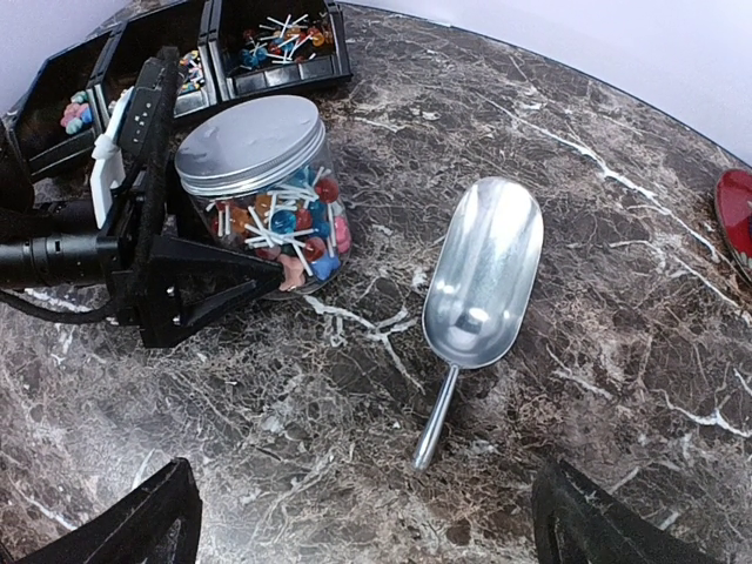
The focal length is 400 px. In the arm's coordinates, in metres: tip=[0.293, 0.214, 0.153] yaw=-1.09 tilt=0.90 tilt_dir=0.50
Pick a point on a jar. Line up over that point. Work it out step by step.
Jar: at (254, 167)
Where the gripper would land: (375, 474)
Offset right in the picture ≈ -0.056 m
Offset up in the picture ≈ 0.140 m
Picture right, in the arm's axes = (cos(yaw), sin(yaw)) = (cos(-1.09), sin(-1.09)) = (0.462, -0.887)
Picture up, in the arm's axes = (-sin(yaw), cos(yaw)) = (0.887, 0.462)
Move = offset right · picture right + offset up · picture up = -0.056 · (0.462, -0.887) + 0.140 · (0.887, 0.462) = (0.098, 0.114) m
Target = tip + move = (0.293, 0.214) + (0.098, 0.114) = (0.391, 0.328) m
Distance to move = √(0.098² + 0.114²) = 0.150 m
Lined up already (within 0.02 m)? 0.150 ≥ 0.02, so no
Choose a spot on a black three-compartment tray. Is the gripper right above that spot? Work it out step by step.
Black three-compartment tray: at (102, 65)
Where the gripper would land: (375, 474)
Offset right in the picture ≈ -0.265 m
Offset up in the picture ≈ 0.338 m
Picture right, in the arm's axes = (cos(yaw), sin(yaw)) = (cos(-1.09), sin(-1.09)) = (0.462, -0.887)
Picture up, in the arm's axes = (-sin(yaw), cos(yaw)) = (0.887, 0.462)
Move = offset right · picture right + offset up · picture up = -0.265 · (0.462, -0.887) + 0.338 · (0.887, 0.462) = (0.177, 0.391) m
Target = tip + move = (0.293, 0.214) + (0.177, 0.391) = (0.470, 0.605) m
Distance to move = √(0.177² + 0.391²) = 0.429 m
Lined up (within 0.02 m)? 0.429 ≥ 0.02, so no
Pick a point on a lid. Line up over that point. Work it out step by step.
Lid: at (254, 143)
Where the gripper would land: (375, 474)
Offset right in the picture ≈ -0.059 m
Offset up in the picture ≈ 0.158 m
Picture right, in the arm's axes = (cos(yaw), sin(yaw)) = (cos(-1.09), sin(-1.09)) = (0.462, -0.887)
Picture up, in the arm's axes = (-sin(yaw), cos(yaw)) = (0.887, 0.462)
Move = offset right · picture right + offset up · picture up = -0.059 · (0.462, -0.887) + 0.158 · (0.887, 0.462) = (0.113, 0.125) m
Target = tip + move = (0.293, 0.214) + (0.113, 0.125) = (0.406, 0.339) m
Distance to move = √(0.113² + 0.125²) = 0.169 m
Lined up already (within 0.02 m)? 0.169 ≥ 0.02, so no
